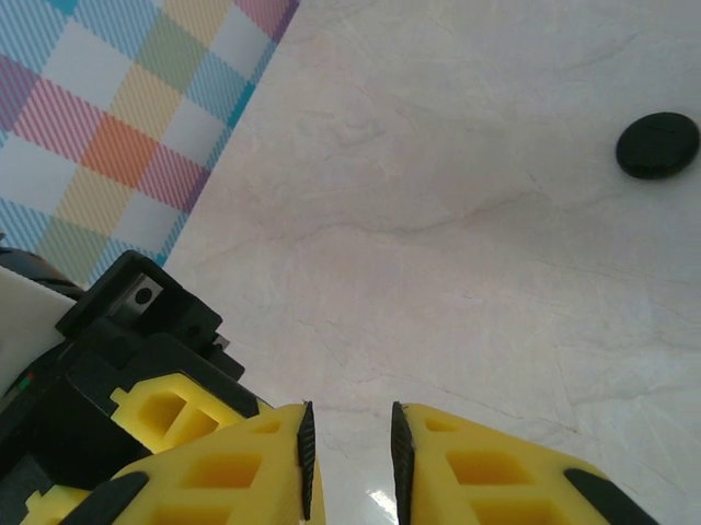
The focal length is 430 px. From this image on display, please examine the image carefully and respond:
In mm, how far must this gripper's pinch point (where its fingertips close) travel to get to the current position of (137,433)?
59

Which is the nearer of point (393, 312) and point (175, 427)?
point (175, 427)

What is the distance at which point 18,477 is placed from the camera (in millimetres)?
110

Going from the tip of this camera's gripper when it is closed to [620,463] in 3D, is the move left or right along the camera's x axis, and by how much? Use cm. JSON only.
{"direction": "right", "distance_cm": 17.2}

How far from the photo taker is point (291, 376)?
460 millimetres

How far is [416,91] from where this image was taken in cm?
48.4

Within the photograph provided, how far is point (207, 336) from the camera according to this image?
6.49 inches

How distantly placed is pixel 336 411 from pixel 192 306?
0.951 ft

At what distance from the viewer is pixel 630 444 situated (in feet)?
0.881

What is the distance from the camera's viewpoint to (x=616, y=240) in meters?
0.310

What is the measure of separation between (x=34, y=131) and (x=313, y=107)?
0.387 meters

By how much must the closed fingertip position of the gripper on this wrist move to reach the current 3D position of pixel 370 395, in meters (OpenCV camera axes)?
(0.022, 0.086, 0.302)

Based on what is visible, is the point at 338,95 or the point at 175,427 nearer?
the point at 175,427

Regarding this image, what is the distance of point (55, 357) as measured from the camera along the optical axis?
0.129 m

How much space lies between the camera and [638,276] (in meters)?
0.295

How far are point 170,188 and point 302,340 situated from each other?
428mm

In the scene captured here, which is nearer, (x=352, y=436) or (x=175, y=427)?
(x=175, y=427)

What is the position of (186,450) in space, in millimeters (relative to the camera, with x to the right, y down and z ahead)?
(-26, 30, 69)

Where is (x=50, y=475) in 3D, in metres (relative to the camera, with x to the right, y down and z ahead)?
(-0.076, 0.054, 0.110)

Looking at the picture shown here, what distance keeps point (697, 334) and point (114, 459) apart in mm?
321

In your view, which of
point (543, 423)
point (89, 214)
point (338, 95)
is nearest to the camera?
point (543, 423)

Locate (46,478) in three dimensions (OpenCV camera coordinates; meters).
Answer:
(-0.075, 0.054, 0.107)

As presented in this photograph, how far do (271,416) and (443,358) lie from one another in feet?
0.990

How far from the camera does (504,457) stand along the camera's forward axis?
0.067m

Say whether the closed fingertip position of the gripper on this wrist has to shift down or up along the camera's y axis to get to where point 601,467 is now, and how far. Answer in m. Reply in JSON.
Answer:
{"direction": "down", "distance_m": 0.096}

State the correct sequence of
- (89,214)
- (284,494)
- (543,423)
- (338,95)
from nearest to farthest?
(284,494) < (543,423) < (338,95) < (89,214)

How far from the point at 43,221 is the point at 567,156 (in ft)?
2.256
